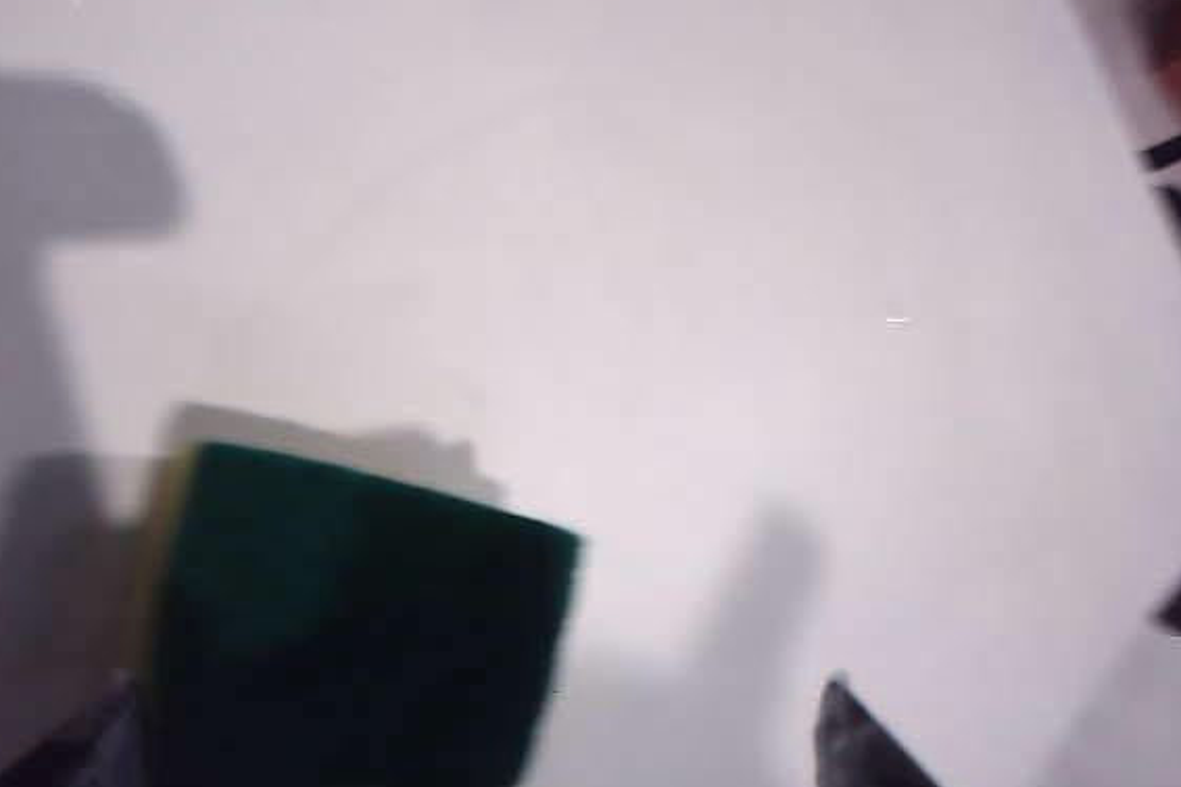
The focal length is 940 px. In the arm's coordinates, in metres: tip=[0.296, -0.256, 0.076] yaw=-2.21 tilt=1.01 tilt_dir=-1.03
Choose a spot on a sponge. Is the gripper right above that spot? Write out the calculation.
Sponge: pixel (355, 650)
Where the gripper would land: (311, 715)
Error right in the picture ~ 0.005 m
Error up in the picture ~ 0.009 m
Picture right, in the arm's axes = (cos(yaw), sin(yaw)) = (cos(-2.21), sin(-2.21)) = (-0.597, -0.803)
Picture up, in the arm's axes = (-sin(yaw), cos(yaw)) = (0.803, -0.597)
Move = error right * picture right + error up * picture up = 0.005 * (-0.597, -0.803) + 0.009 * (0.803, -0.597) = (0.004, -0.009) m
New position = tip + move = (0.296, -0.256) + (0.004, -0.009) = (0.300, -0.265) m
Length of the move = sqrt(0.004**2 + (-0.009)**2) = 0.010 m
Lined up (within 0.02 m)? 0.010 < 0.02, so yes
